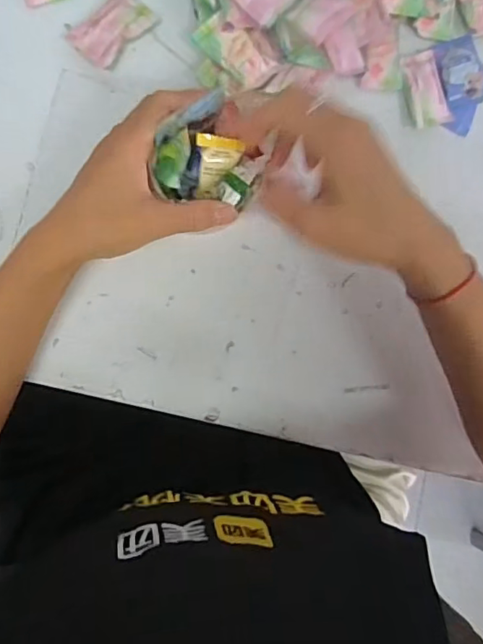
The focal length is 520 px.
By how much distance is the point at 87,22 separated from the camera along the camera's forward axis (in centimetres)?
38.1

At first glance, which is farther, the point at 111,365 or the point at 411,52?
the point at 411,52

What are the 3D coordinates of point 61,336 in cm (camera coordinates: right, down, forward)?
(-13.2, 1.0, 37.8)

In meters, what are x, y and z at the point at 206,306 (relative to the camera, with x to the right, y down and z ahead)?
(-0.027, -0.012, 0.401)

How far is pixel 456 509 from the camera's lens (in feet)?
2.379

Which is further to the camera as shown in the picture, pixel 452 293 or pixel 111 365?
pixel 111 365

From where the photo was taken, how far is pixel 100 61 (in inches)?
15.07

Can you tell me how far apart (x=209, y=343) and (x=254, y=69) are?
21.2cm

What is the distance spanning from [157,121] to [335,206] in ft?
0.425

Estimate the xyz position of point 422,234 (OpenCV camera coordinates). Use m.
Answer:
(0.105, -0.051, 0.307)

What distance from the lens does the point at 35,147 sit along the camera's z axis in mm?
378

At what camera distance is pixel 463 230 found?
0.458 m

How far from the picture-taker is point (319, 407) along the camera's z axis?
1.373ft

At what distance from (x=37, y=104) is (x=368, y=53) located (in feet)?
0.876

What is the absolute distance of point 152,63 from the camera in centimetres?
40.1

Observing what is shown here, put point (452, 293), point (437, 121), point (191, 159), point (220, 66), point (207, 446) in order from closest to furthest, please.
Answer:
1. point (452, 293)
2. point (191, 159)
3. point (220, 66)
4. point (437, 121)
5. point (207, 446)

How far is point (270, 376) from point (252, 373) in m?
0.015

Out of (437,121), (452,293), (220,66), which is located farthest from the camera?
(437,121)

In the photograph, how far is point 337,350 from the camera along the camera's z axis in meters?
0.424

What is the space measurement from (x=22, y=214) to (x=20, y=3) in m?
0.161

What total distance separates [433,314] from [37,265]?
0.249 meters

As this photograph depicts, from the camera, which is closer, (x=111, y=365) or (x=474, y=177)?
(x=111, y=365)

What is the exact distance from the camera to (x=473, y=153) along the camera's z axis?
454 millimetres
